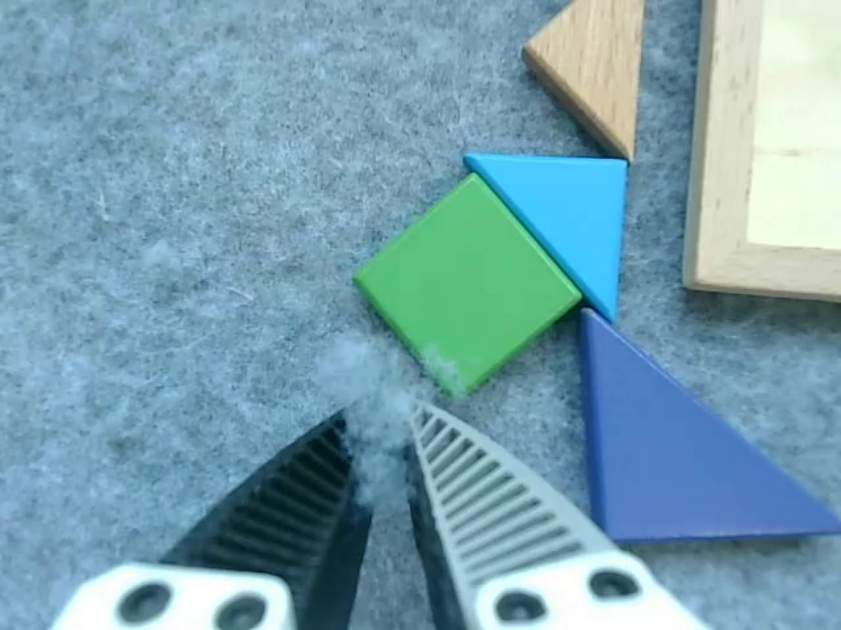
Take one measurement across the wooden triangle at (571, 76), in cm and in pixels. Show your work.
Physical size ≈ 2.1 cm
Edge pixels: (534, 74), (638, 80)
Size in pixels = √((638 - 534)² + (80 - 74)²) = 104 px
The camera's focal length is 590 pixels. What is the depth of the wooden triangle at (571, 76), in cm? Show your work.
Distance from the camera = focal length × physical size / size in pixels = 590 × 2.1 / 104 = 11.9 cm
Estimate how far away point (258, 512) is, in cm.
9.3
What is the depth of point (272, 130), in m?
0.136
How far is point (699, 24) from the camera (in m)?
0.129
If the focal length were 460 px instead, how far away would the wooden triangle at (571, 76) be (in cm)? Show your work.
Distance from the camera = focal length × physical size / size in pixels = 460 × 2.1 / 104 = 9.3 cm
